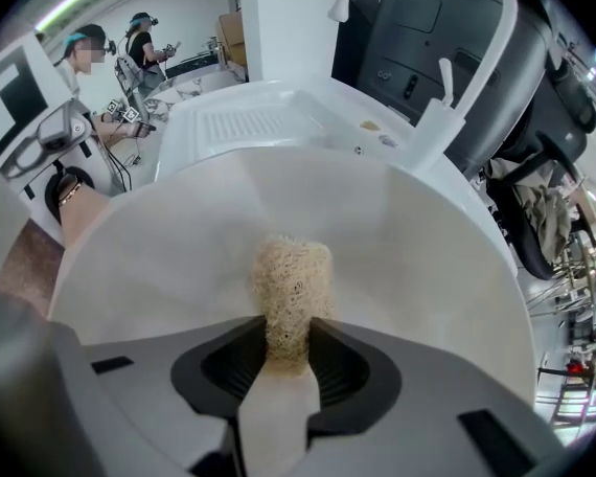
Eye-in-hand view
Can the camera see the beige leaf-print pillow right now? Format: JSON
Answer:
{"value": false}
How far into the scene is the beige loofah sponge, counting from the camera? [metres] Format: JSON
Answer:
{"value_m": 0.097}
